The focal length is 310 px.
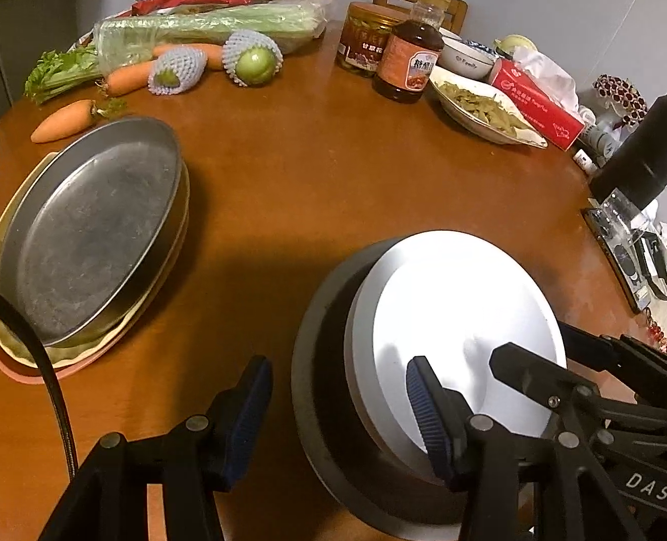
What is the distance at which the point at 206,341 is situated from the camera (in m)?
0.147

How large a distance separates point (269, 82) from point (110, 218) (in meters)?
0.245

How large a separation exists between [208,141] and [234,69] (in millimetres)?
100

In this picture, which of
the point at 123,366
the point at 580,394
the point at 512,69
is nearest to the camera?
the point at 580,394

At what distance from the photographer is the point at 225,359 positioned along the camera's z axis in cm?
14.5

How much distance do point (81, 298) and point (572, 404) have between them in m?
0.220

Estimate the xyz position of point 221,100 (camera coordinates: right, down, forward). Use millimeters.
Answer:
(-111, -169, 259)

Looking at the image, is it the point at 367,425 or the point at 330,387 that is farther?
the point at 330,387

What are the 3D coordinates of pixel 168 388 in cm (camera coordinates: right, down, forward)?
(-8.3, 5.8, 13.0)

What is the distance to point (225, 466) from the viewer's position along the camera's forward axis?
2.47 inches

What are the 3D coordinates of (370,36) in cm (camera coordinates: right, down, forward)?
(4.2, -28.7, 29.5)

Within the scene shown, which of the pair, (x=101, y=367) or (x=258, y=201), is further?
(x=258, y=201)

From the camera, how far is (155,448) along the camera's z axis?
6.6 centimetres

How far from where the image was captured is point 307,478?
0.123 metres

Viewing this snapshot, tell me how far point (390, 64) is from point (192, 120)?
0.218 meters

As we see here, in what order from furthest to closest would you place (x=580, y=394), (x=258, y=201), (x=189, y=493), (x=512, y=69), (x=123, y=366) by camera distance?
(x=512, y=69)
(x=258, y=201)
(x=123, y=366)
(x=580, y=394)
(x=189, y=493)

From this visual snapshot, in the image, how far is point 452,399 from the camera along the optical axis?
0.086 meters

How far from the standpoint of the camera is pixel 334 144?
250 millimetres

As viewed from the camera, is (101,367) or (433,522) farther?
(101,367)

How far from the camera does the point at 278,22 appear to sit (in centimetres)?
27.2

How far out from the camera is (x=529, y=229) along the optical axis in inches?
10.02

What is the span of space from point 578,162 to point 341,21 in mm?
551

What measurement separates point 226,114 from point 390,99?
188mm
